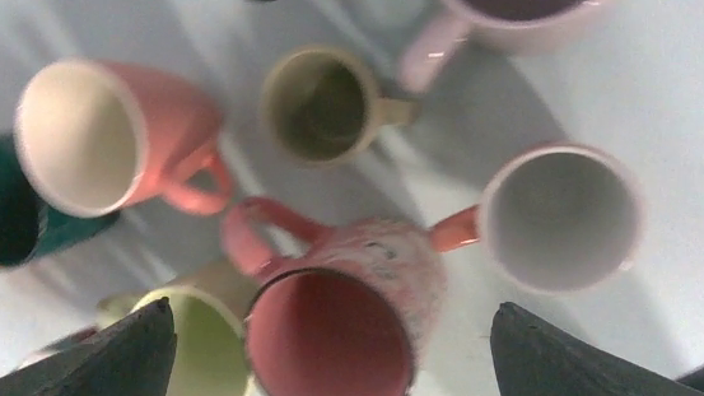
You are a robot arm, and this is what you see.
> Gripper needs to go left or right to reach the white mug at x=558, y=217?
right
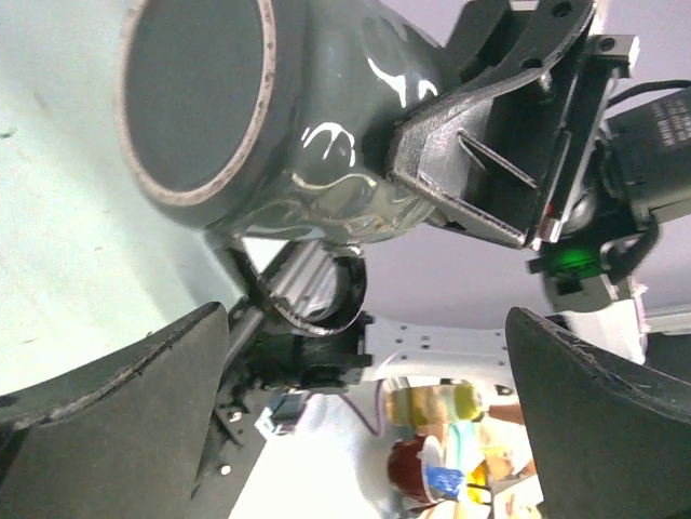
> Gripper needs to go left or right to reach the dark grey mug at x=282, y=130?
left
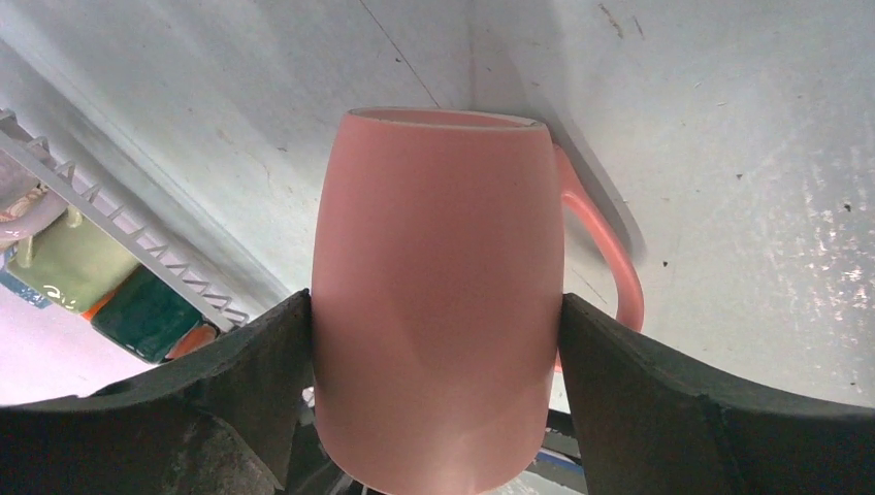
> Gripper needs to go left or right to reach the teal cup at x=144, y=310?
left
